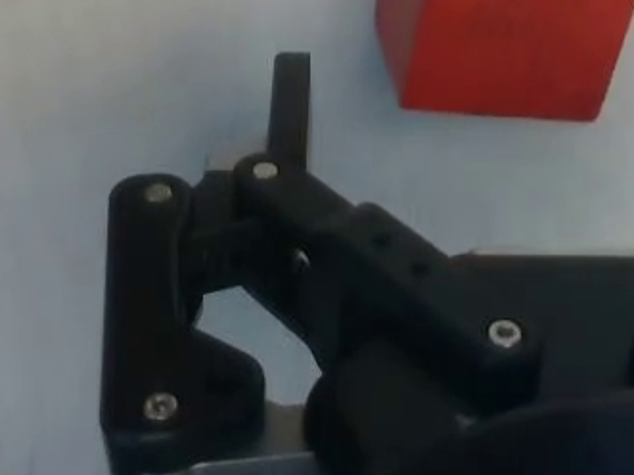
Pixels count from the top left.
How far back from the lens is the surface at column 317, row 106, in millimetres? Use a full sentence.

The surface at column 317, row 106 lies at roughly 320 millimetres from the camera.

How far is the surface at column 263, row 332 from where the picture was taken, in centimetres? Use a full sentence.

The surface at column 263, row 332 appears at a camera distance of 36.8 centimetres.

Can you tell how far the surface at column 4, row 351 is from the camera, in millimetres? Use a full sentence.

The surface at column 4, row 351 lies at roughly 363 millimetres from the camera.

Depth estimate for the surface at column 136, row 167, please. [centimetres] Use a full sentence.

The z-distance from the camera to the surface at column 136, row 167 is 32.7 centimetres.

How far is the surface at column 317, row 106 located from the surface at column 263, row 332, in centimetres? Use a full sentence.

Measured point to point, the surface at column 317, row 106 and the surface at column 263, row 332 are 8.4 centimetres apart.

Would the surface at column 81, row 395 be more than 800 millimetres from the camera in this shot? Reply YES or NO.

NO

